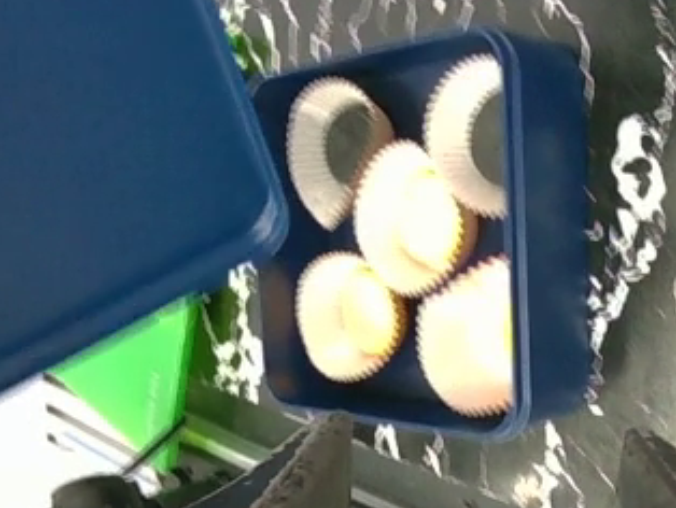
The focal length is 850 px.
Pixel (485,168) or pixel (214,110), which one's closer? Pixel (214,110).
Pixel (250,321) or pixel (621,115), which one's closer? Pixel (621,115).
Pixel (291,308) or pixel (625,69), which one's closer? Pixel (625,69).
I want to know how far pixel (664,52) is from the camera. 35.8 cm.
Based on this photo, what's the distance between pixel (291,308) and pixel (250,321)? 10.0 cm.
